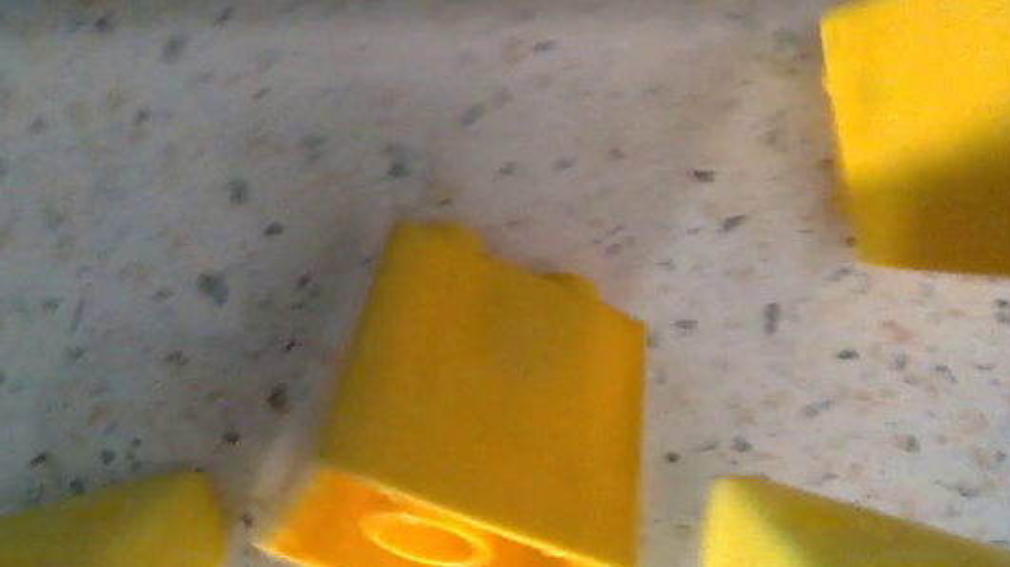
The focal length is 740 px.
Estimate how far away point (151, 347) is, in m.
0.090
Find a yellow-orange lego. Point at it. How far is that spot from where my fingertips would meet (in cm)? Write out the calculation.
Where the fingertips would meet: at (451, 514), depth ≈ 9.3 cm
Yellow-orange lego: at (470, 425), depth ≈ 7.4 cm
Forward = object depth − fingertip depth = 7.4 − 9.3 = -1.9 cm
Right of the fingertips ≈ 0.2 cm
Down from the fingertips ≈ -1.6 cm
Total distance = √(forward² + right² + down²) = √((-1.9)² + 0.2² + (-1.6)²) = 2.5 cm
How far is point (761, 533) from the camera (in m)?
0.077
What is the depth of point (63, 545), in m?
0.071
